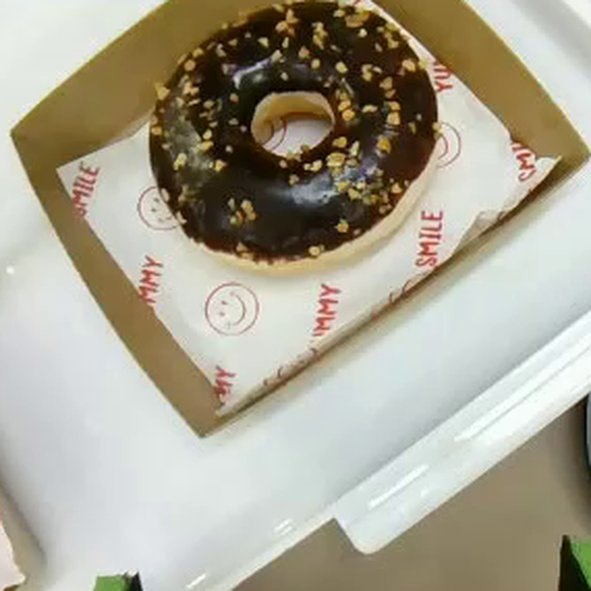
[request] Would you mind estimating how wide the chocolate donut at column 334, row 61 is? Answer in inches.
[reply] 3.6 inches.
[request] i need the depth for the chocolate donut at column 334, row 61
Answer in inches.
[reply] 8.8 inches.
